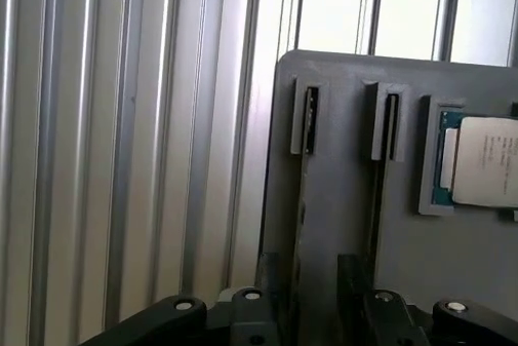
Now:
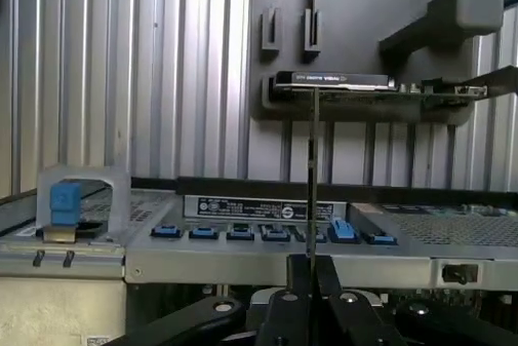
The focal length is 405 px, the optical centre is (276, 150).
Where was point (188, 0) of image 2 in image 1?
[159, 256]
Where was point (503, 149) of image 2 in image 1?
out of view
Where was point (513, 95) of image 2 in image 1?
out of view
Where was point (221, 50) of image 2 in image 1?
hidden
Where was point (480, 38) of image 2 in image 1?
out of view
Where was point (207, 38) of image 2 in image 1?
hidden
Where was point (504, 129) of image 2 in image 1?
out of view
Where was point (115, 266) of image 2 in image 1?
out of view
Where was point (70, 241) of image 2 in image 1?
out of view
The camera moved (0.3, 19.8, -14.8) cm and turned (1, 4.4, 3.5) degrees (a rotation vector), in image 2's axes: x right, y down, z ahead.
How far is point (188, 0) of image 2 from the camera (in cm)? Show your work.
Match in image 1: (159, 256)
Lens distortion: small
With the camera's turn undone = (159, 256) rotated by (-1, -4.4, -3.5) degrees = (131, 275)
Parallax in y = 275 - 0 = 275 px
Pixels from centre = 275 - 150 = 125 px
Depth = (focal length × move down - pixels from centre × move ahead) / parallax = (405 × 19.8 - 125 × (-14.8)) / 275 = (8019 - (-1850)) / 275 = 9869 / 275 = 35.9 cm
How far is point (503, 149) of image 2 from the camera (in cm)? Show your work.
Match in image 1: out of view, so can't triangulate
Estimated depth ≈ 39.3 cm
